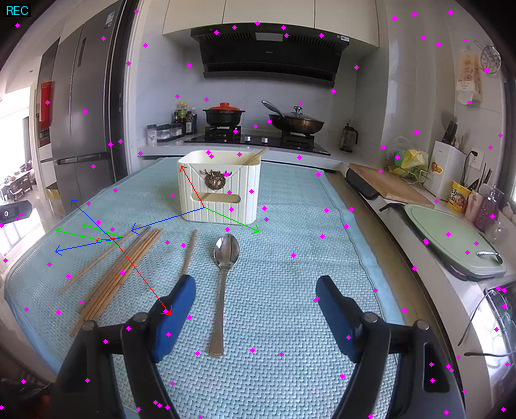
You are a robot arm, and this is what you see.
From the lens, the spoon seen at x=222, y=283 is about 26.9 centimetres away.
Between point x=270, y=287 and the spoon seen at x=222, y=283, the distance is 6.8 centimetres.
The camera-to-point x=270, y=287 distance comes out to 27.0 centimetres.
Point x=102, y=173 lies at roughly 89.5 centimetres from the camera.
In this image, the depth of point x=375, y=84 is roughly 75.5 centimetres.
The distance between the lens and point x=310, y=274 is 29.1 centimetres.
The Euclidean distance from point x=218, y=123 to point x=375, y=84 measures 95.2 centimetres.
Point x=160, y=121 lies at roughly 102.1 centimetres from the camera.
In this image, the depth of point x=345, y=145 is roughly 116.7 centimetres.
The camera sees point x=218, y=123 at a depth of 101.9 centimetres.
